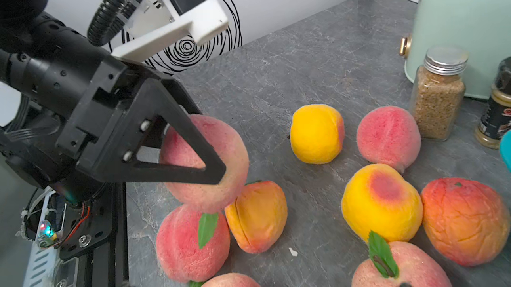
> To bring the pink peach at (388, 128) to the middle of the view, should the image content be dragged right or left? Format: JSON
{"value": "left"}
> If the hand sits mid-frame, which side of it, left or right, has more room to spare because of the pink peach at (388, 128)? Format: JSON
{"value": "left"}
